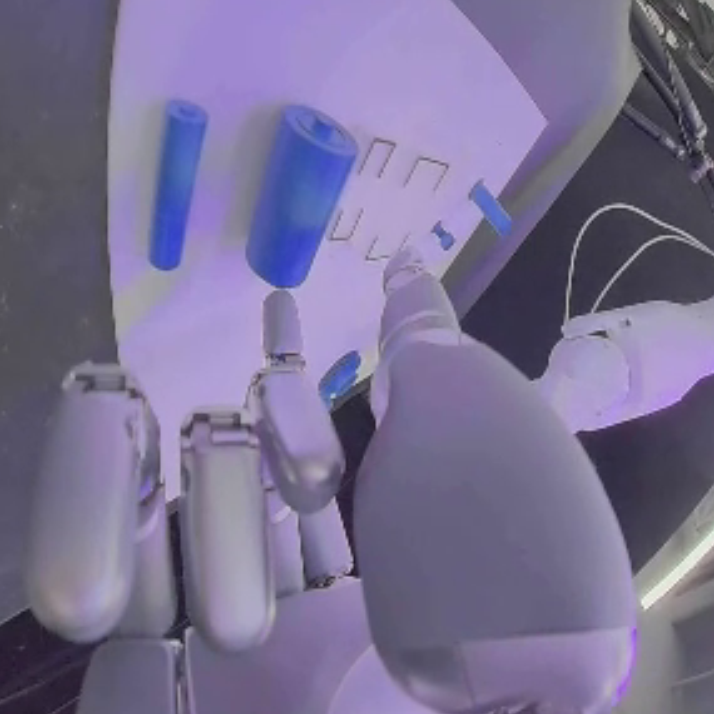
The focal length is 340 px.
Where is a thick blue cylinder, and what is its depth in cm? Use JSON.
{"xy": [299, 194], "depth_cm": 12.0}
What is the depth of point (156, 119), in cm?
8.5
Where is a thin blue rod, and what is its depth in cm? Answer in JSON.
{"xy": [176, 179], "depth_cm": 9.1}
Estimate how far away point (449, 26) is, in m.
0.131
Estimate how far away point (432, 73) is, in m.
0.150
